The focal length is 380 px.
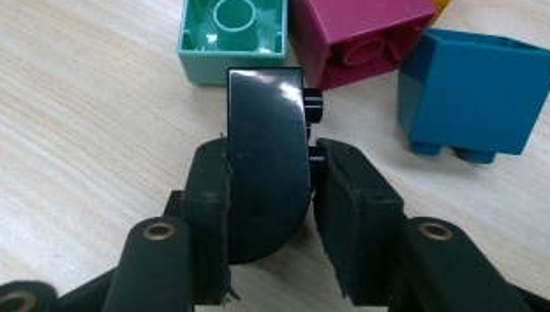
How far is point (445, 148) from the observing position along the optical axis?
129mm

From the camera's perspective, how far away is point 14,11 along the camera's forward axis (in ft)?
0.452

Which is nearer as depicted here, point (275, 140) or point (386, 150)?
point (275, 140)

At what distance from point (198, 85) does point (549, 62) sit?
0.330ft

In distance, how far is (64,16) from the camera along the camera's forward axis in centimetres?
13.8

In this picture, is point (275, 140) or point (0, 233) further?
point (0, 233)

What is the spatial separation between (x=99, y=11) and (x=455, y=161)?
13.7 cm

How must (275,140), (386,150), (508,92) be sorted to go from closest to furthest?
(275,140)
(508,92)
(386,150)

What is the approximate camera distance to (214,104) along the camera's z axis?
13.0cm

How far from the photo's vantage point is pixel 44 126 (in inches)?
4.94

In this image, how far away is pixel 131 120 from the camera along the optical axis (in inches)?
5.00

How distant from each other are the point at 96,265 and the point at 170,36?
0.271ft

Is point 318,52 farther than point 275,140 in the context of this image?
Yes

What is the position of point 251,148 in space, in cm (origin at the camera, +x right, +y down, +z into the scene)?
(-0.5, -0.2, 8.1)

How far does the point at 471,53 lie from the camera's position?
0.339ft

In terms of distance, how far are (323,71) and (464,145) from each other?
47mm

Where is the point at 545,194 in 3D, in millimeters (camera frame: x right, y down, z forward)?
(83, 12, 126)

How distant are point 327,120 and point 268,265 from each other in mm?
50

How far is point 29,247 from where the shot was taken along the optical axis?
0.114 metres

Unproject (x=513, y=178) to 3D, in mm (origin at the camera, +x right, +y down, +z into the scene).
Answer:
(75, 7, 127)

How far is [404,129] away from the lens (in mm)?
120

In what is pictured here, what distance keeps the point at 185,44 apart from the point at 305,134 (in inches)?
2.19

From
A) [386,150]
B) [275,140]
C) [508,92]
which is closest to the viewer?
[275,140]
